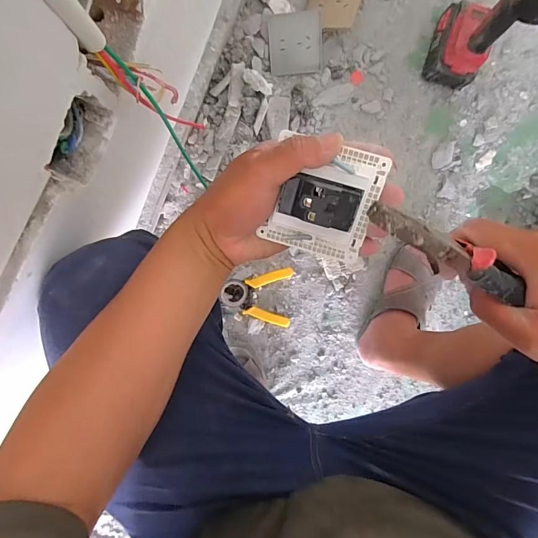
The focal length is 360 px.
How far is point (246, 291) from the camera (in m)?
0.660
